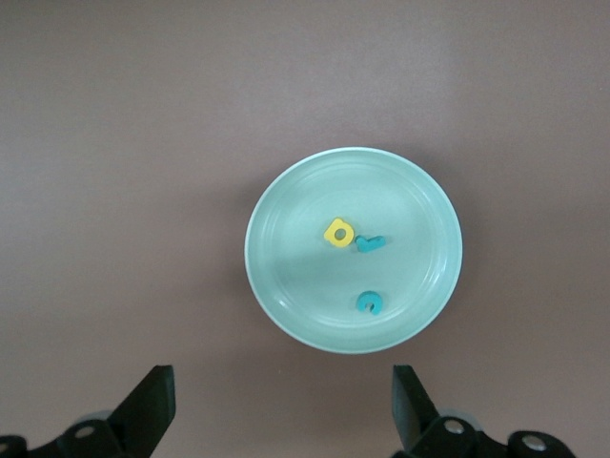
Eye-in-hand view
Operator: Find out if the spot at pixel (x=531, y=251) is farther than 16 cm from the camera
Robot: Yep.
Operator: What's the distance from my viewpoint to the spot at pixel (x=358, y=34) in centimetres?
Robot: About 31.5 cm from the camera.
Operator: How far is it from the spot at pixel (x=560, y=278) over to the spot at pixel (x=260, y=188) in centimetres?
Robot: Roughly 30.3 cm in a straight line.
Operator: What distance is the spot at pixel (x=201, y=276) from the camera at in centimetres?
Robot: I'd say 37.8 cm.
Operator: Tell me the distance from the camera to the spot at pixel (x=595, y=149). In centimetres, please.
Robot: The depth is 32.6 cm.
Operator: Depth of the spot at pixel (x=560, y=278) from the viewer in centimetres?
Robot: 35.6 cm.
Operator: what depth is the spot at pixel (x=260, y=188) at
In centimetres, please.
Robot: I'd say 35.2 cm.
Operator: What's the distance between the spot at pixel (x=531, y=251) and the spot at pixel (x=595, y=149) in centimetres?
Robot: About 10.4 cm.
